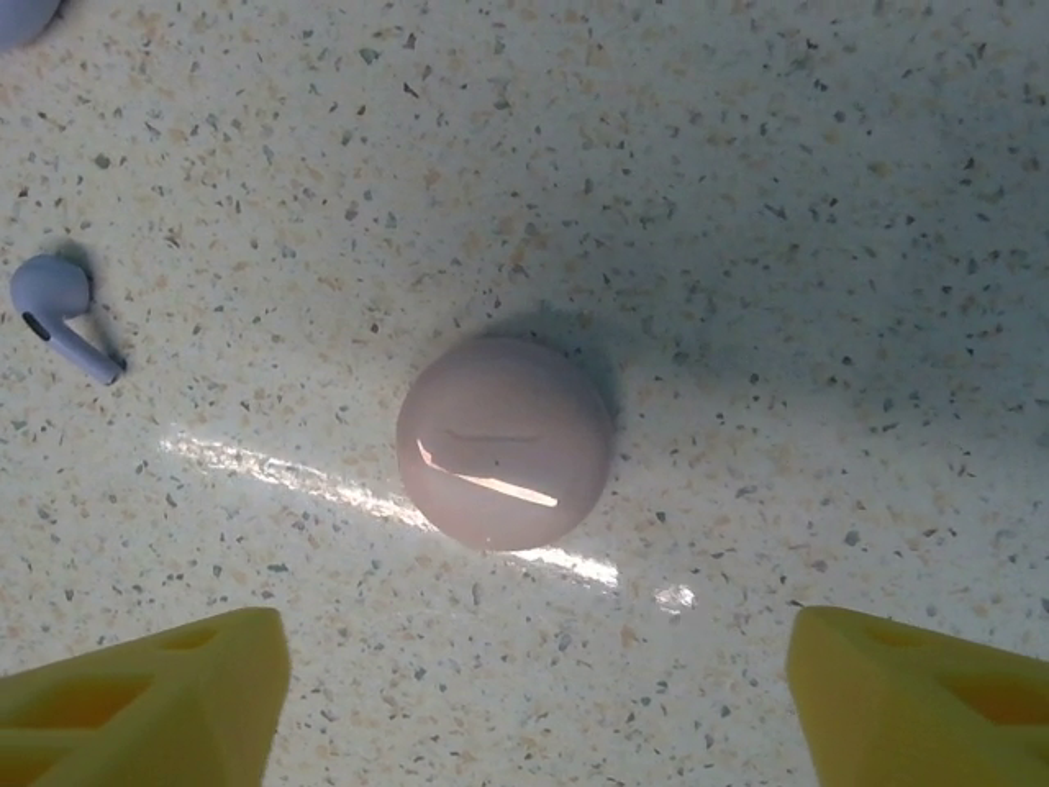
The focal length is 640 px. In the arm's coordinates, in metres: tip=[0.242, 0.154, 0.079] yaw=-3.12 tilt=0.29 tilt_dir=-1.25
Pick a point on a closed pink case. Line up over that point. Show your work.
Closed pink case: at (505, 440)
Going straight down, the gripper lands at: (554, 515)
Gap right in the image ≈ -0.011 m
Gap up in the image ≈ 0.017 m
Image right, in the arm's axes = (cos(yaw), sin(yaw)) = (cos(-3.12), sin(-3.12)) = (-1.000, -0.022)
Image up, in the arm's axes = (-sin(yaw), cos(yaw)) = (0.022, -1.000)
Move = gap right · image right + gap up · image up = -0.011 · (-1.000, -0.022) + 0.017 · (0.022, -1.000) = (0.011, -0.017) m
Target = tip + move = (0.242, 0.154) + (0.011, -0.017) = (0.253, 0.137) m
Length of the move = √(0.011² + (-0.017)²) = 0.02025 m
Lined up before moving (within 0.02 m)? 0.02025 ≥ 0.02, so no
